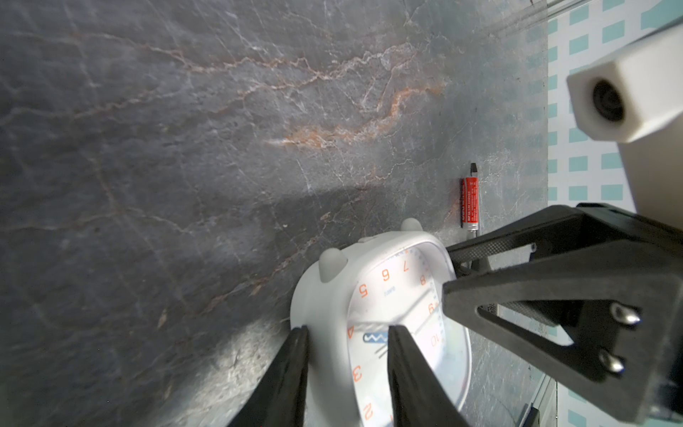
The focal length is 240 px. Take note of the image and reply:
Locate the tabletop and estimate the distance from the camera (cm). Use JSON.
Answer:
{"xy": [148, 147], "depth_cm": 8.2}

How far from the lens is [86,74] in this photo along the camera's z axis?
7.2 centimetres

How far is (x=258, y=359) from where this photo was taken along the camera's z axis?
0.350 feet

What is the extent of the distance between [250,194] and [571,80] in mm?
156

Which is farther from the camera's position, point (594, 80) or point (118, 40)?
point (594, 80)

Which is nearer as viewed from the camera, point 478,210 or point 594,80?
point 594,80

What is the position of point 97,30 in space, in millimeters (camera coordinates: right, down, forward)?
(-76, -51, 74)

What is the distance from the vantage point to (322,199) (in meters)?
0.129

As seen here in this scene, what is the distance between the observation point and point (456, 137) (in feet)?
0.747

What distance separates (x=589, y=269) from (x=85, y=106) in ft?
0.612

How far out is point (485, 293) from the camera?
0.115 m

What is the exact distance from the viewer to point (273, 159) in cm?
11.1

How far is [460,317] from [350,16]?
170 millimetres

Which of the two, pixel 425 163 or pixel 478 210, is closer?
pixel 425 163

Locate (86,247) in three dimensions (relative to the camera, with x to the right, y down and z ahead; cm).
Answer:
(-7.9, 1.1, 7.2)

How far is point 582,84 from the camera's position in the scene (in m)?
0.107

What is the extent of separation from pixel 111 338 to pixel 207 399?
0.042m

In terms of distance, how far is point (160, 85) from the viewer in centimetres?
8.4
